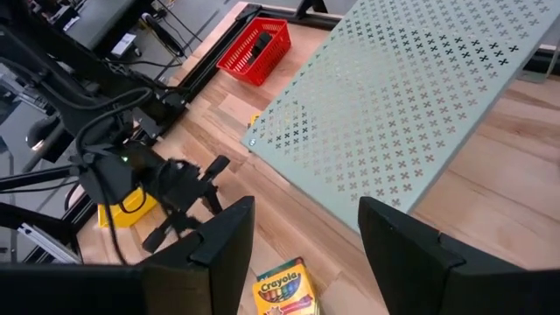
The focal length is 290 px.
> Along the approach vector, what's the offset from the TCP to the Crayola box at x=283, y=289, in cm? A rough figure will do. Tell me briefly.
18 cm ahead.
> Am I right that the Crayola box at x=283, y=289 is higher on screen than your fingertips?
No.
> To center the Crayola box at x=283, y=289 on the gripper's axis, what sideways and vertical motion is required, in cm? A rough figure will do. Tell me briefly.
1 cm left and 22 cm down, roughly.
